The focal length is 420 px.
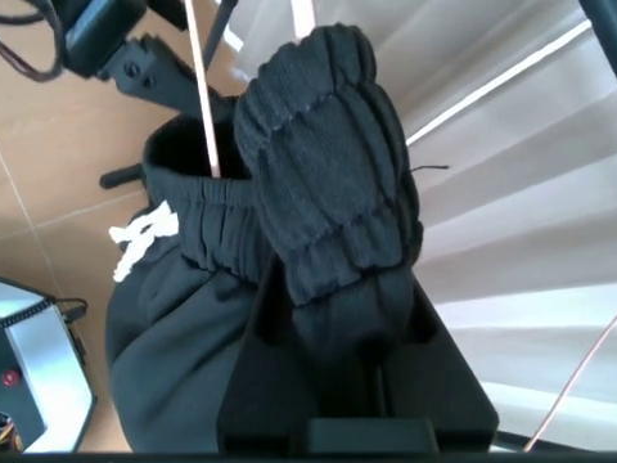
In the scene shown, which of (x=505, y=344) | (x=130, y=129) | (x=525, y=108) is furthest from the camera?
(x=130, y=129)

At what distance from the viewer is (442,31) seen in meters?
0.772

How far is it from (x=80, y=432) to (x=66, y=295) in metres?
0.382

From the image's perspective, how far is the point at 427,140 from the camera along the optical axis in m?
0.905

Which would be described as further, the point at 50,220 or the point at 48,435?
the point at 50,220

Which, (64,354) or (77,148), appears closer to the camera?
(64,354)

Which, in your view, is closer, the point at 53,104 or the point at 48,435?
the point at 48,435

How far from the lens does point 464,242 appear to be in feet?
3.036

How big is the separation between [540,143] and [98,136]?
1.128 metres

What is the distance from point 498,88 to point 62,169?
1.104 meters

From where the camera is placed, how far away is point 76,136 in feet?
3.816

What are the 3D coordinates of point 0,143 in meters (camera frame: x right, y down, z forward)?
(-0.830, -0.237, 1.076)

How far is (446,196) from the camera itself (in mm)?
918

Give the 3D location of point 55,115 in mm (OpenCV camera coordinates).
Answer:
(-722, -332, 1148)

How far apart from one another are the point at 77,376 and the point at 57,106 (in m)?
0.767

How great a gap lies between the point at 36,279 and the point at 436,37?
111.2 centimetres

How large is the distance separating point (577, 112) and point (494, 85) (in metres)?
0.146

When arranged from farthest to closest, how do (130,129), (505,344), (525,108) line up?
1. (130,129)
2. (505,344)
3. (525,108)

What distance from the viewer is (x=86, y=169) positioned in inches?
45.74

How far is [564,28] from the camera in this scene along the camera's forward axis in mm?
610

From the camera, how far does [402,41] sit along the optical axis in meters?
0.848

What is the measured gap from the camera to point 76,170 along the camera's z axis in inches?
45.24

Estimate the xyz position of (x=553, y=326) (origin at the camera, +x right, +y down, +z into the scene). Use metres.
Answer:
(0.481, 0.186, 0.821)
